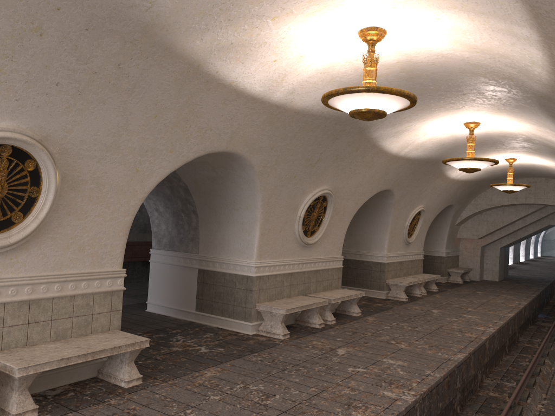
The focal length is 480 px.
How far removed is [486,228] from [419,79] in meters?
13.7

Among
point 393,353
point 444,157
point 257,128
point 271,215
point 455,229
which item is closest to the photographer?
point 257,128

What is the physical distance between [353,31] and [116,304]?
13.7 feet

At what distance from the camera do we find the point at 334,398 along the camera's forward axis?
17.4 feet

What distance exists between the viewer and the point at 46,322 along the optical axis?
5.08m

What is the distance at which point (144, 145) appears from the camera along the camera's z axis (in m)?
5.54

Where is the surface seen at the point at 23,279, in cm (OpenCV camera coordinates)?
(-256, 72, 484)

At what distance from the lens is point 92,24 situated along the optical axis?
13.4 feet

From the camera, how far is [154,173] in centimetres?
587

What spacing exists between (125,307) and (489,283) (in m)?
14.6

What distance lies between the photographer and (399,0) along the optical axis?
4.32m

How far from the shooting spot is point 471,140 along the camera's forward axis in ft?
29.9

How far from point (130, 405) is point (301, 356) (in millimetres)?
2781

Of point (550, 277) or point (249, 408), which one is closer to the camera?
point (249, 408)

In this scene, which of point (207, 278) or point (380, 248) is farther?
point (380, 248)

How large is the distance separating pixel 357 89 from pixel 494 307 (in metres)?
10.1

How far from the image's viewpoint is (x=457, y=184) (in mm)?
15060

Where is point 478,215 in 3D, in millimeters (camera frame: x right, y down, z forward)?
(7872, 287, 18842)

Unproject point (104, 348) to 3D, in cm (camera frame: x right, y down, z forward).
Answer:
(-179, 145, 497)

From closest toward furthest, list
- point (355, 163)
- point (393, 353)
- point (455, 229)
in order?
point (393, 353) < point (355, 163) < point (455, 229)

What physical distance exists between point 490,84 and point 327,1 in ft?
10.0

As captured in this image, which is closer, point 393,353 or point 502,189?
point 393,353

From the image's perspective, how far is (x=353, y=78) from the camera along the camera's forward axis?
644 centimetres
